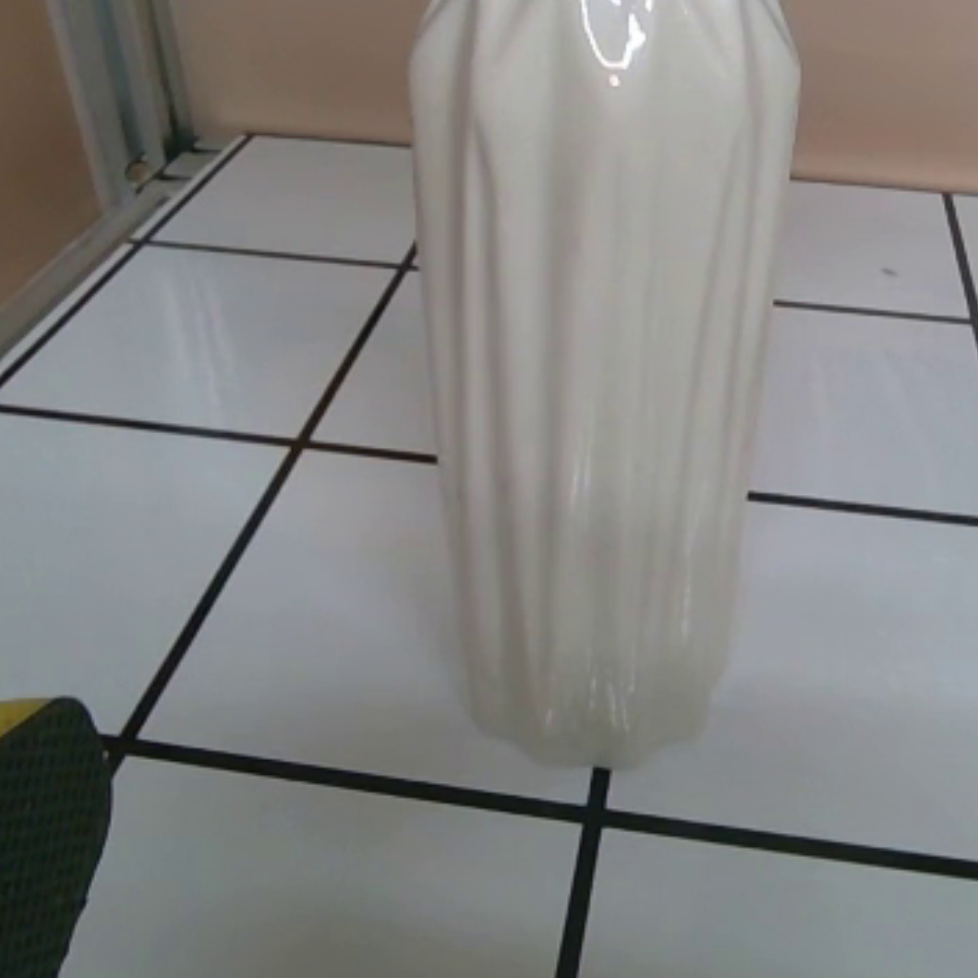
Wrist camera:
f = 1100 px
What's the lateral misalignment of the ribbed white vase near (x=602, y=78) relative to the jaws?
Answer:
That's 4 millimetres left.
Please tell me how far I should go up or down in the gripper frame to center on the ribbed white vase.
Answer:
Offset is 41 millimetres up.
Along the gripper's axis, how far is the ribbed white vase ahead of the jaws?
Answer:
Around 75 millimetres forward.
